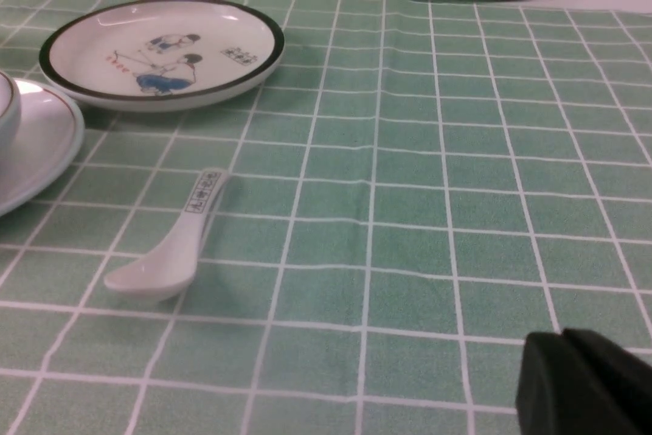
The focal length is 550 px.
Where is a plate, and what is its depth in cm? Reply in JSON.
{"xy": [153, 55], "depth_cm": 47.1}
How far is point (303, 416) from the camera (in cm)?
24.3
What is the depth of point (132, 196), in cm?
34.7
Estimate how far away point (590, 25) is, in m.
0.564
